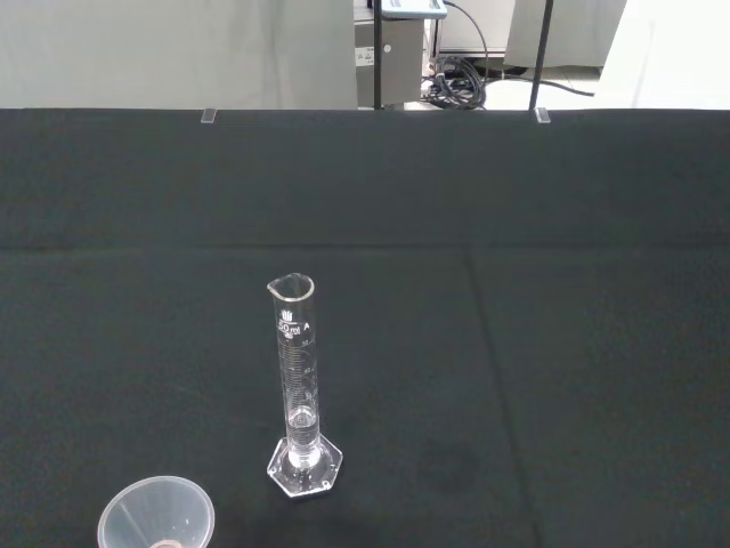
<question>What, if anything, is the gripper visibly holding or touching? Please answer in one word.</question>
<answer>Nothing</answer>
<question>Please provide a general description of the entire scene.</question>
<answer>A clear measuring vessel with a hexagonal base stands on a dark, cloth-like surface, and a translucent, round-rimmed object is partly visible at the bottom edge. In the background, there are pale panels, a grey piece of equipment and a bundle of dark cables.</answer>
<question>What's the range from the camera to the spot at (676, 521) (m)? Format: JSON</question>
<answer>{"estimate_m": 0.546}</answer>
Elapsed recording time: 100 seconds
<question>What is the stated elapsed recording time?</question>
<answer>The stated elapsed recording time is 100 seconds.</answer>
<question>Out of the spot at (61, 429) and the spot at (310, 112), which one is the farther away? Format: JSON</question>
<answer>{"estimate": "spot at (310, 112)"}</answer>
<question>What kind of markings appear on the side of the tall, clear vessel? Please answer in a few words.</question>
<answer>White lettering and graduation lines</answer>
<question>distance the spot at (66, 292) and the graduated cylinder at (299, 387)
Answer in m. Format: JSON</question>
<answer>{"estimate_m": 0.358}</answer>
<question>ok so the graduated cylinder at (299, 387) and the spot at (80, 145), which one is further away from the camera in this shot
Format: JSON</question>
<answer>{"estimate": "spot at (80, 145)"}</answer>
